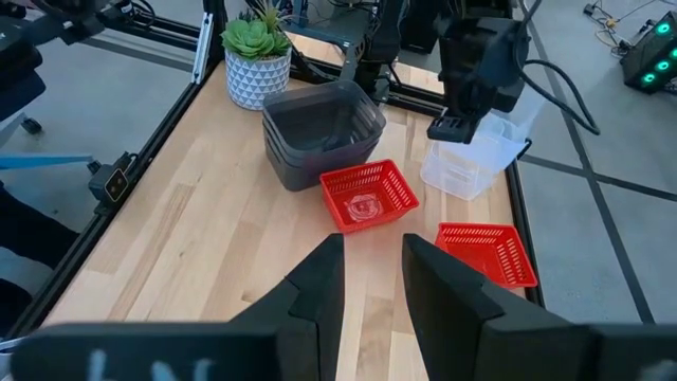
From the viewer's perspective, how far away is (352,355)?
1.706ft

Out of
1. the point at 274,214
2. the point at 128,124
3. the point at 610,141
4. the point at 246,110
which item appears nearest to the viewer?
the point at 274,214

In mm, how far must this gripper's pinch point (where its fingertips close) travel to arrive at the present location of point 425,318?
31

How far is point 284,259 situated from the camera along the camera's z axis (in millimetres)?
582

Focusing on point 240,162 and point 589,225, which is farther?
point 589,225

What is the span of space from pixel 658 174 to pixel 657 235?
0.57 meters

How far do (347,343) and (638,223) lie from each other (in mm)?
2287

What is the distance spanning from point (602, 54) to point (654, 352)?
13.395ft

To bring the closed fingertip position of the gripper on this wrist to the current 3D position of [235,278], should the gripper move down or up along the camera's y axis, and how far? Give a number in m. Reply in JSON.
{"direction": "down", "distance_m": 0.123}

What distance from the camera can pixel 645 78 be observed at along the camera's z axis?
9.163 feet

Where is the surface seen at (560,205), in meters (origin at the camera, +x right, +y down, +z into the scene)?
(1.281, 0.091, 1.976)

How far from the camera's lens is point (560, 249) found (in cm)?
180.2

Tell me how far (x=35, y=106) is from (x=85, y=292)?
1.74 meters

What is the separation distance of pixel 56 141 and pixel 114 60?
0.62 m

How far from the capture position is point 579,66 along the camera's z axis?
292.2 centimetres

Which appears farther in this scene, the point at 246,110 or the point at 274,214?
the point at 246,110

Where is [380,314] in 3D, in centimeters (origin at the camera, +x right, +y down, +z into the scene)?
(7.0, 20.2, 56.1)

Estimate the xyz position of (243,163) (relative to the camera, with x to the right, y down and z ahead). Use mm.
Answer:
(-183, -52, 680)

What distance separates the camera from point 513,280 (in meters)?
0.61

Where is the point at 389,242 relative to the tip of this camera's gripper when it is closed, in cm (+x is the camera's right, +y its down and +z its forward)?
(8.6, 7.8, 52.7)

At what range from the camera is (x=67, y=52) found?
1932 millimetres

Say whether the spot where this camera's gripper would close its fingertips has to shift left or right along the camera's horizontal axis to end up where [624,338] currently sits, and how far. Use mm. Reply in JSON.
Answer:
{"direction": "right", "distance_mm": 20}

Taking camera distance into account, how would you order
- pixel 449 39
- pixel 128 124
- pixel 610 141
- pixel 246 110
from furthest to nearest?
pixel 610 141
pixel 128 124
pixel 246 110
pixel 449 39

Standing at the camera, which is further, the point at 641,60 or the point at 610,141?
the point at 641,60

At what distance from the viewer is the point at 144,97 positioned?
1843 millimetres

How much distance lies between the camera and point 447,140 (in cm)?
53.3

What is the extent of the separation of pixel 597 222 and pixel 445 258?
2.38 meters
